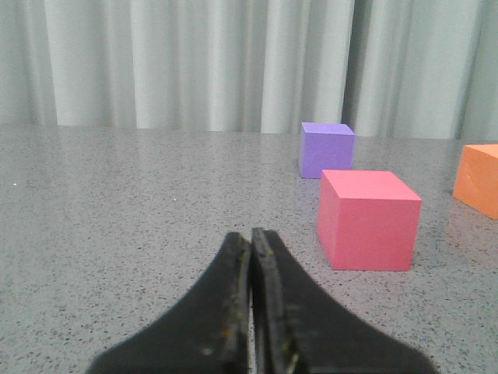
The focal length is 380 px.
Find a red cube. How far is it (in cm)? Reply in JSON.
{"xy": [369, 210], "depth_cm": 27.4}
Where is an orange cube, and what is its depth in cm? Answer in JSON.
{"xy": [476, 182], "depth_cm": 40.5}
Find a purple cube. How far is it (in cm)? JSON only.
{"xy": [327, 143], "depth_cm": 46.4}
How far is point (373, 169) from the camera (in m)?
0.523
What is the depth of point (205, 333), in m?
0.064
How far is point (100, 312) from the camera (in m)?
0.239
